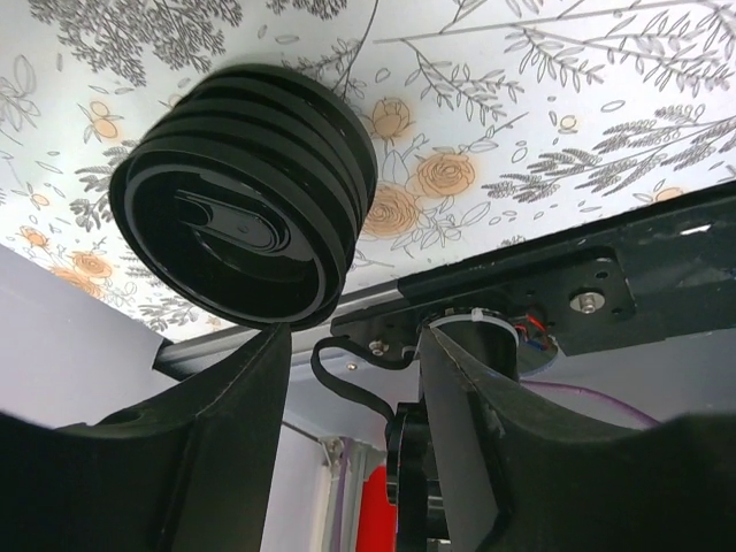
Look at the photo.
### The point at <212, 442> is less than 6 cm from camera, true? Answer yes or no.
no

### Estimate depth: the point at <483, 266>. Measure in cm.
Roughly 27.4 cm.

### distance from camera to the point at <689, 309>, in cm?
27.3 cm from the camera.

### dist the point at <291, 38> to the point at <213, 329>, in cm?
Straight line: 26.7 cm.

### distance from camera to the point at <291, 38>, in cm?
Depth: 17.2 cm.

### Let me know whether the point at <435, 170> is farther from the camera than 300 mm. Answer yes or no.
no

